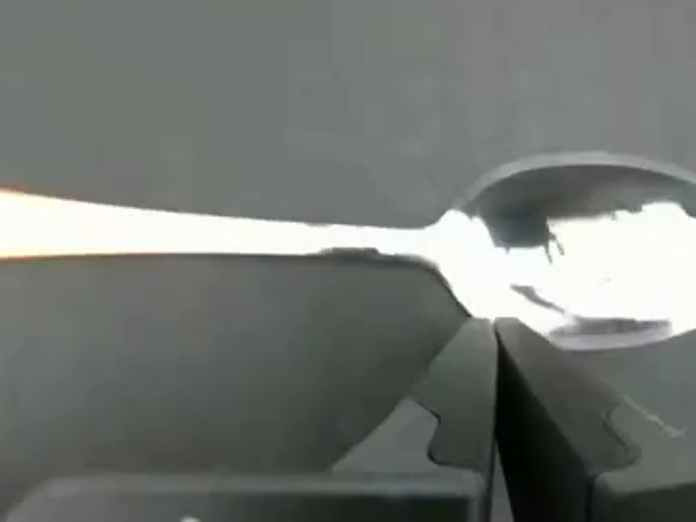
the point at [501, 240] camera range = 12 cm
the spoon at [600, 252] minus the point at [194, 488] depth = 8 cm
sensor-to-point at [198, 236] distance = 12 cm
